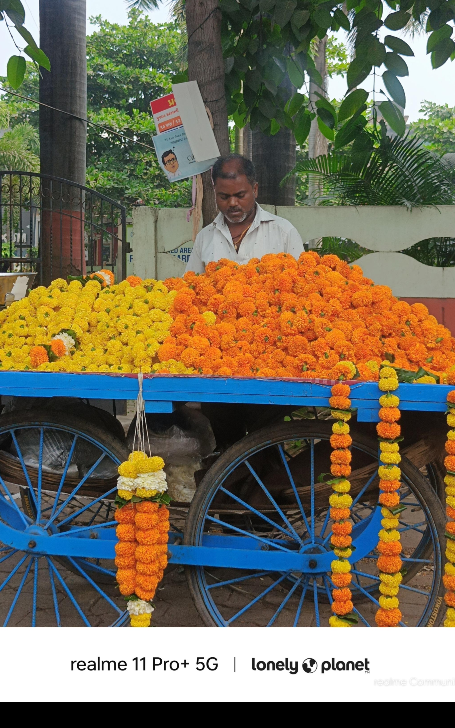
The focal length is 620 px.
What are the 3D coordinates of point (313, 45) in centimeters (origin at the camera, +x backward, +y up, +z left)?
(-1008, 529, -143)

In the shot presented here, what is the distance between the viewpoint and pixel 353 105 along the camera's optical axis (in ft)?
8.48

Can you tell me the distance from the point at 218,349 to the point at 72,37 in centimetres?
466

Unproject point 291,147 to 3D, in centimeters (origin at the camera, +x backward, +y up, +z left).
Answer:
(-542, 192, -57)

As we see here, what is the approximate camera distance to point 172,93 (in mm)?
3070

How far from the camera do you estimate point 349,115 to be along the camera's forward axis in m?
2.63

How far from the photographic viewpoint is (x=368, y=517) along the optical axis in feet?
7.71

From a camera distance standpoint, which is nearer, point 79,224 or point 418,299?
point 418,299

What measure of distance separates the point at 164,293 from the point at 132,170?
549 inches

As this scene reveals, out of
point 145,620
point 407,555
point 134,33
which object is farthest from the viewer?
point 134,33

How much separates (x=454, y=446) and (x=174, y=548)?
101cm

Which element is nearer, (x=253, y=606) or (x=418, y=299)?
(x=253, y=606)

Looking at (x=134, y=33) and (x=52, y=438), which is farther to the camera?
(x=134, y=33)

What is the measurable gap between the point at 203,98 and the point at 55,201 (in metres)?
4.76

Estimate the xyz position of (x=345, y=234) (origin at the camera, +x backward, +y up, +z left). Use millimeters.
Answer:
(-4670, 986, -895)

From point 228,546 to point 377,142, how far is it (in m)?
2.42

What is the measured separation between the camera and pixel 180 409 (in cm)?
246

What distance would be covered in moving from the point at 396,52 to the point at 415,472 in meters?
1.74

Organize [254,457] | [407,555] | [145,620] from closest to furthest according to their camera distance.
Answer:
[145,620], [254,457], [407,555]

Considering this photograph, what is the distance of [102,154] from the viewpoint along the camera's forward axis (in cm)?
1570

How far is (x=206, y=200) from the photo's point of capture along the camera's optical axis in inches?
134

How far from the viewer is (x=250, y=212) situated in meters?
2.99

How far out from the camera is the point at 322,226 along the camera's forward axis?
15.3 ft
